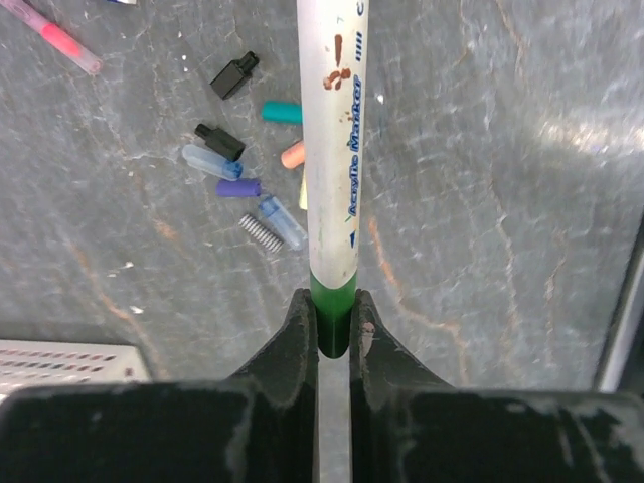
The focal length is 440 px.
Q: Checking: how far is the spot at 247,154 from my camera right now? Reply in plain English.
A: The spot at 247,154 lies at roughly 30.6 centimeters from the camera.
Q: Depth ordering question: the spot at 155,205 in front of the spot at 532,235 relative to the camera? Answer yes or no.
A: No
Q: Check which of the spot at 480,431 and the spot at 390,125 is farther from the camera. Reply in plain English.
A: Of the spot at 480,431 and the spot at 390,125, the camera is farther from the spot at 390,125.
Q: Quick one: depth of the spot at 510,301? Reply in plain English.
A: The spot at 510,301 lies at roughly 29.8 centimeters from the camera.
